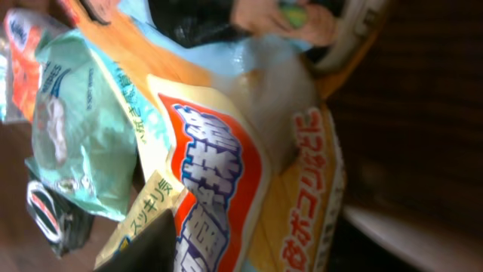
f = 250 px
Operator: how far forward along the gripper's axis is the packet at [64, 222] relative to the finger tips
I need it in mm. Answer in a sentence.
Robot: The gripper's remaining advance to be level with the packet at [64, 222] is 78 mm.
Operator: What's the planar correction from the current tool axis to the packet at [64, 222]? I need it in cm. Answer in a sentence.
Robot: Move the gripper 14.3 cm to the left and 7.6 cm down.
